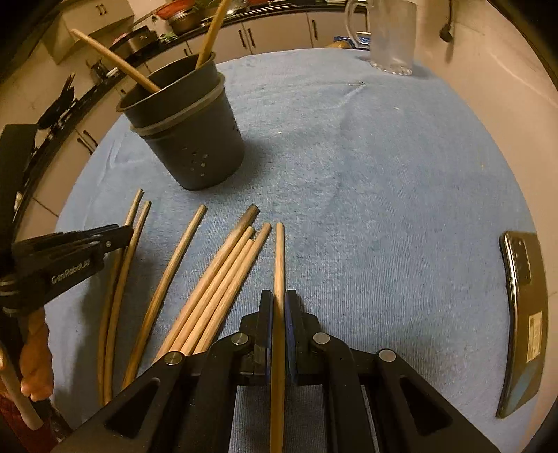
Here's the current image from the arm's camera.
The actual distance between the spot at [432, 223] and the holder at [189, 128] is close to 0.19 m.
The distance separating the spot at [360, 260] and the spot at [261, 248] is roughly 0.07 m.
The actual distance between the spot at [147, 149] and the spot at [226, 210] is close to 0.19 m.
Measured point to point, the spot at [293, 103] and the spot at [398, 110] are 0.13 m apart.
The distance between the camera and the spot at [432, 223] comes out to 0.13 m.
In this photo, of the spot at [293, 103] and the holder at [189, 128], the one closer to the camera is the holder at [189, 128].
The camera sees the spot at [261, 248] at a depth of 0.15 m.
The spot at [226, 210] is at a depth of 0.16 m.
